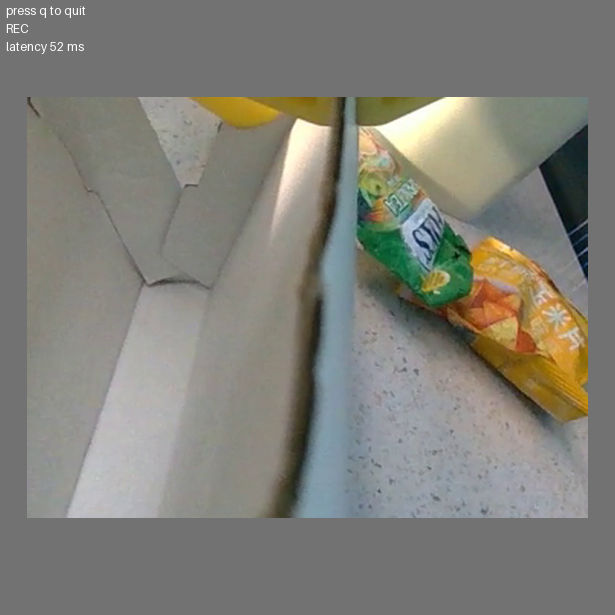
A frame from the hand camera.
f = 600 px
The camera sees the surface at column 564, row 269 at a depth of 21.9in.
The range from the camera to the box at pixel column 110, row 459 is 7.6in.
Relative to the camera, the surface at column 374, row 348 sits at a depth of 12.2in.
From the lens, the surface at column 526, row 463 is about 12.8in away.
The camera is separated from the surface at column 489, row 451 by 12.3in.
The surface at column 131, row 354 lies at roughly 8.8in from the camera.
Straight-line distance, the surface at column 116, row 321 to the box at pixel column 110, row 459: 2.1in.
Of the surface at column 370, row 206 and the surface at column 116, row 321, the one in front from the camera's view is the surface at column 116, row 321.
